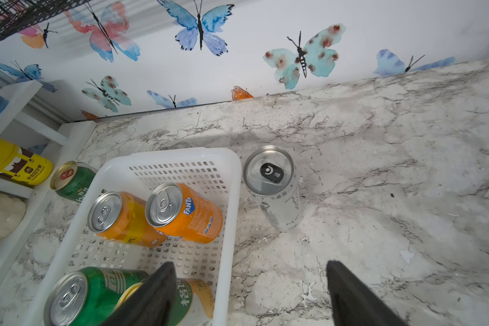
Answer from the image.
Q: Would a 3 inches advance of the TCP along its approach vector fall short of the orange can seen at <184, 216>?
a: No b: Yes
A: b
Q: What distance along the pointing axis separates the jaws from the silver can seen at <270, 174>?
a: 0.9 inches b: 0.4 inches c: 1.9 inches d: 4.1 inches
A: d
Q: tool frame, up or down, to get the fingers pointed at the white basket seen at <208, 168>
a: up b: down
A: b
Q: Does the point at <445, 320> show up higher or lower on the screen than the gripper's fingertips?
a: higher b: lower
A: b
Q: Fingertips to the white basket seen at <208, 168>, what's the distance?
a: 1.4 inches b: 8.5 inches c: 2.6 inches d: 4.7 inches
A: b
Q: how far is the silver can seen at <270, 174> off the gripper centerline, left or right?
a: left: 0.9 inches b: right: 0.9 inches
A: b
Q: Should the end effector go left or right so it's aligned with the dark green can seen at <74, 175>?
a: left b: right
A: a
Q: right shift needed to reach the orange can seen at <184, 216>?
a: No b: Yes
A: a
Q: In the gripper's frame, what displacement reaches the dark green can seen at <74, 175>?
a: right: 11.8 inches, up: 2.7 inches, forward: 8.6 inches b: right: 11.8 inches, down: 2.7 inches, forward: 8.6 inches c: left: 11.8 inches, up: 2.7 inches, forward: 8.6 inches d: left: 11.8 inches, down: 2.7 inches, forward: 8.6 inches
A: d
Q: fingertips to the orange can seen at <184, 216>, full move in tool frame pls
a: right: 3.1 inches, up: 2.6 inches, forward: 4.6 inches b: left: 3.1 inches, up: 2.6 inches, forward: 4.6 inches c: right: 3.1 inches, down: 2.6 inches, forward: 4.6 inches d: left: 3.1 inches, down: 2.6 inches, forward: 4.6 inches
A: d
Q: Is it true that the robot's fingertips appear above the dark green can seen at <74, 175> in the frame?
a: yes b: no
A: b
